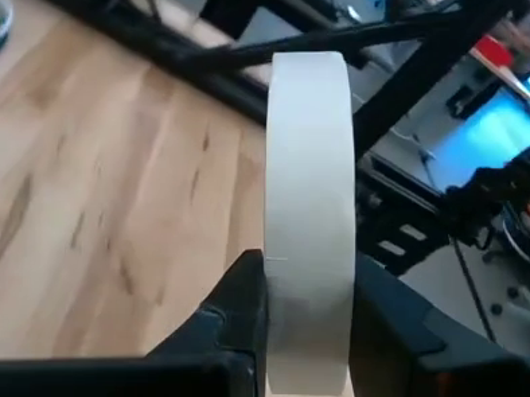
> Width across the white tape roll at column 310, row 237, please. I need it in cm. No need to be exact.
approx. 2 cm
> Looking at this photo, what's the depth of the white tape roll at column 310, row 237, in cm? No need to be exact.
approx. 9 cm
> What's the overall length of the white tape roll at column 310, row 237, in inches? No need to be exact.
approx. 3 in
